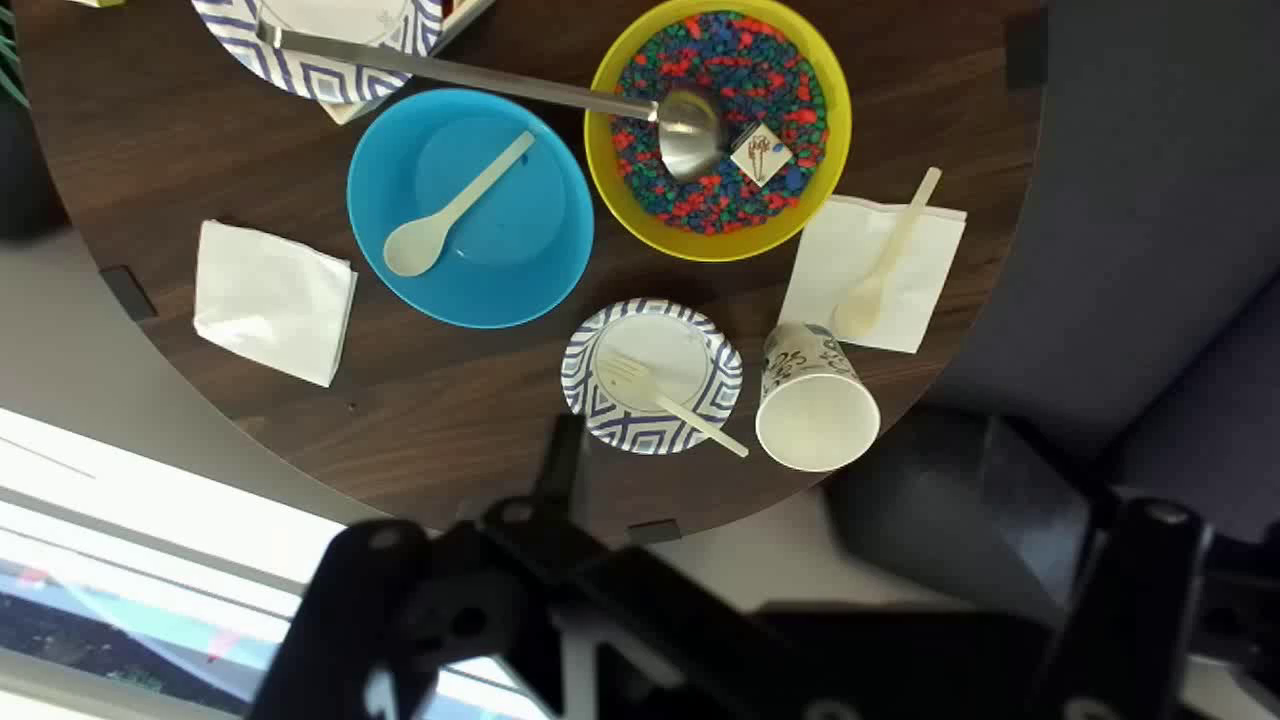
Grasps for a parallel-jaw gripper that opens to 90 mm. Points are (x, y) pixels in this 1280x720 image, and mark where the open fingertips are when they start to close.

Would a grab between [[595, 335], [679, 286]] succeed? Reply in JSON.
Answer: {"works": false, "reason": "finger_hits_object"}

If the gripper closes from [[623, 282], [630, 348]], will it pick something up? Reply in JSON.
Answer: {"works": true}

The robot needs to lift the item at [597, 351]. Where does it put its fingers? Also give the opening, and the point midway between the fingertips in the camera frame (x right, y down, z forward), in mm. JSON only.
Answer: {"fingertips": [[644, 273], [664, 366]], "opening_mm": 89, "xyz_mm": [9, -36, 620]}

